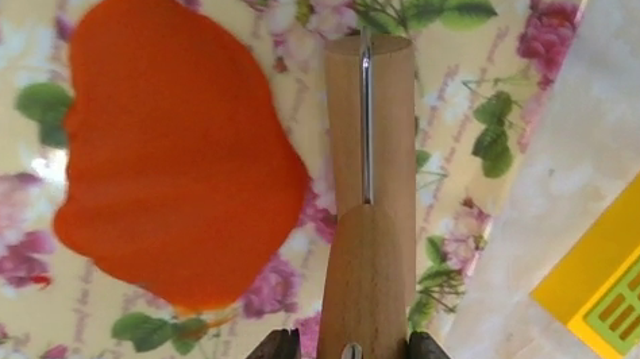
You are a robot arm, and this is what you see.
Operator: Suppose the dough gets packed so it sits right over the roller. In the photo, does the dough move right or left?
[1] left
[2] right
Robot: 2
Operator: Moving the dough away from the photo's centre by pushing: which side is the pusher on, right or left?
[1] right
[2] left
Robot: 1
